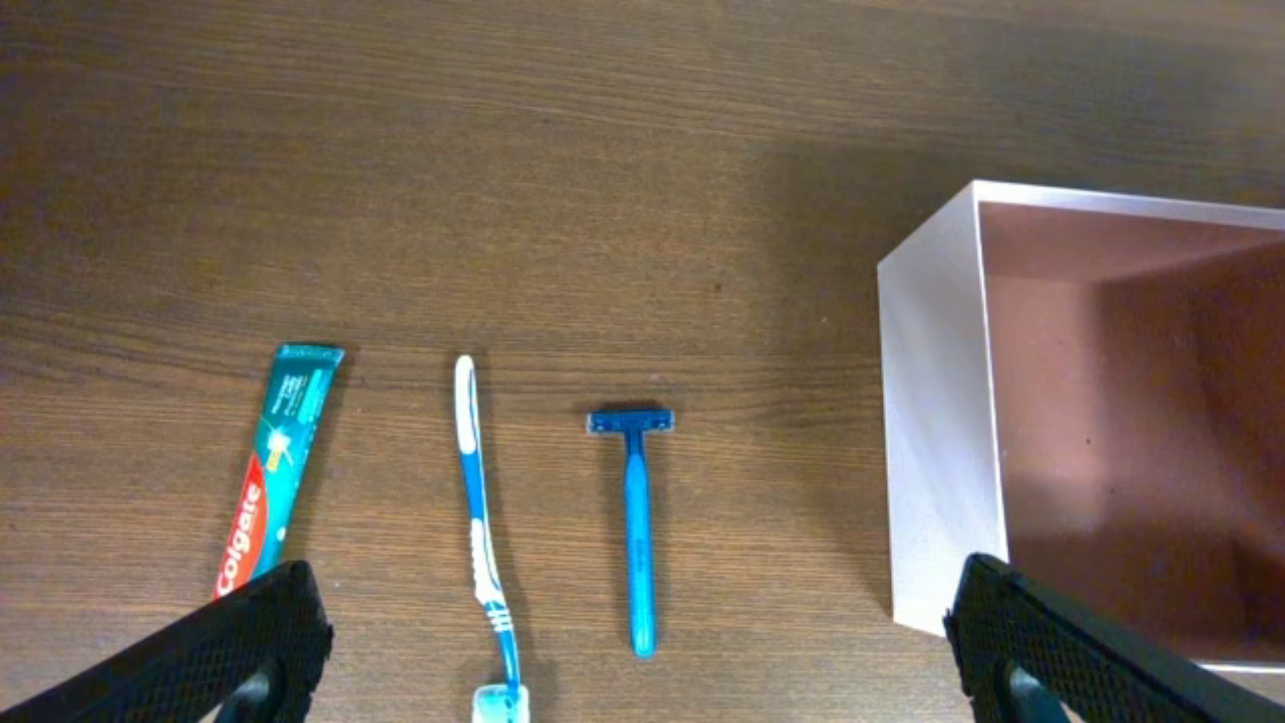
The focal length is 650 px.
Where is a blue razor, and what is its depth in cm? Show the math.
Pixel: (631, 422)
Edges: (630, 410), (630, 637)
Size in the image = 637 - 410 = 227 px
Real size ≈ 10.5 cm
Distance = focal length × real size / size in the image = 650 × 10.5 / 227 = 30.1 cm
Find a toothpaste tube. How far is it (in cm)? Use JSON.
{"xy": [306, 364], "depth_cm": 31.3}
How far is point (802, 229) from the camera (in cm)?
36.8
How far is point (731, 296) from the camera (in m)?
0.354
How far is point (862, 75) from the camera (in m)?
0.401
